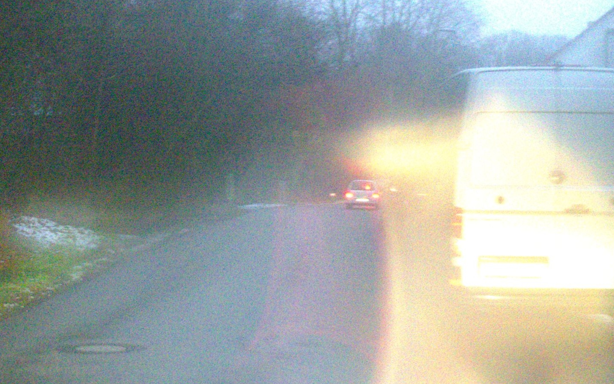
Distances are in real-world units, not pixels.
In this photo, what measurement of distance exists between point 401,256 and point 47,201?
58.2ft

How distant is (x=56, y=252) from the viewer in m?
23.8

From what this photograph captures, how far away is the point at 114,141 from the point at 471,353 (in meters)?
24.5

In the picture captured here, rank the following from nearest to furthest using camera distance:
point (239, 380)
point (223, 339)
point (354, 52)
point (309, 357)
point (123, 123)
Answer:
1. point (239, 380)
2. point (309, 357)
3. point (223, 339)
4. point (123, 123)
5. point (354, 52)

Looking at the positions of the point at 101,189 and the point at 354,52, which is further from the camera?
the point at 354,52

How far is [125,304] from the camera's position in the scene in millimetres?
17022

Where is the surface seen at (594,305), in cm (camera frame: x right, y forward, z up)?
(251, 1287, -99)

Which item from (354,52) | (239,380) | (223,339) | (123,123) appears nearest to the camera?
(239,380)

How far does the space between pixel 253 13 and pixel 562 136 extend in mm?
32995

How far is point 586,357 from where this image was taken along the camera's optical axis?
42.0ft

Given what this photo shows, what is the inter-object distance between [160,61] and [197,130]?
12184 millimetres

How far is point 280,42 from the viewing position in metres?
49.1

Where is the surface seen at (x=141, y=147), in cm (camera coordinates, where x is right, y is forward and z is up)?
(-472, 4169, 125)

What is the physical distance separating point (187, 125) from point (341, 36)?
5.98 m

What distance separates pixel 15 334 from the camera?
1346 cm

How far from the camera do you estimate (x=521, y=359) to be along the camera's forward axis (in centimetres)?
1285

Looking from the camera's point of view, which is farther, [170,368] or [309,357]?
[309,357]

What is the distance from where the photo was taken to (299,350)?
12964 mm

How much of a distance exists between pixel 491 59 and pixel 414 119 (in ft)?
2.83

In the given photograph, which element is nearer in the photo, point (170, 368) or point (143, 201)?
point (170, 368)

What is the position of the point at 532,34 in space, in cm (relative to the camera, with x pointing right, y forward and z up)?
(198, 1287, 137)

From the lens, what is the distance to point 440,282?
13.0m

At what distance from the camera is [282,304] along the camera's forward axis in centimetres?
1769
